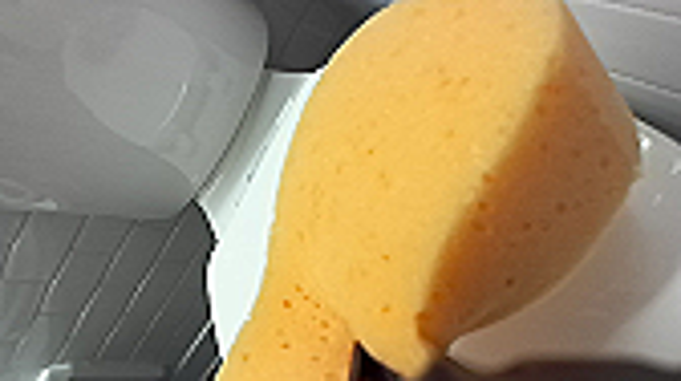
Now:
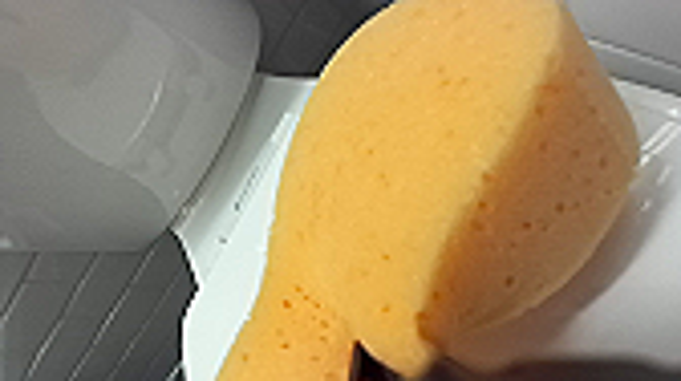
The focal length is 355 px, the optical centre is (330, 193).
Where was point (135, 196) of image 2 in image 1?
[166, 171]
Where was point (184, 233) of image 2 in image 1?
[207, 204]
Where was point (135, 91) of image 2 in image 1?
[167, 85]
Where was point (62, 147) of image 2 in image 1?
[112, 130]
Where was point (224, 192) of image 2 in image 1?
[238, 168]
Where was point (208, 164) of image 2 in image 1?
[225, 145]
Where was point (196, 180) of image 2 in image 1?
[215, 159]
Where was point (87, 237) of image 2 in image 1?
[127, 205]
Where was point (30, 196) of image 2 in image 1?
[87, 169]
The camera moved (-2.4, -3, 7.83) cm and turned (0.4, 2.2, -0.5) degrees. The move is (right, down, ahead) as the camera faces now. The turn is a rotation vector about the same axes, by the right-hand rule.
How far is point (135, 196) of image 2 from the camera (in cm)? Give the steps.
Match in image 1: (166, 171)
Lens distortion: small
Without the rotation = (166, 171) rotated by (-0.4, -2.2, 0.5) degrees = (149, 172)
Disparity in y = 172 - 196 = -24 px
Pixels from centre = 172 - 193 = -21 px
Depth = (focal length · move down - pixels from centre · move ahead) / disparity = (355 · (-3) - (-21) · 7.83) / (-24) = (-1065 - (-164.43)) / (-24) = -900.57 / (-24) = 37.5 cm
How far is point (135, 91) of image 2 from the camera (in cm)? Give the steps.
Match in image 1: (167, 85)
Lens distortion: small
Without the rotation = (167, 85) rotated by (-0.4, -2.2, 0.5) degrees = (152, 84)
Disparity in x = 152 - 135 = 17 px
Pixels from centre = 152 - 330 = -178 px
Depth = (focal length · move right - pixels from centre · move ahead) / disparity = (355 · (-2.4) - (-178) · 7.83) / 17 = (-852 - (-1393.74)) / 17 = 541.74 / 17 = 31.9 cm
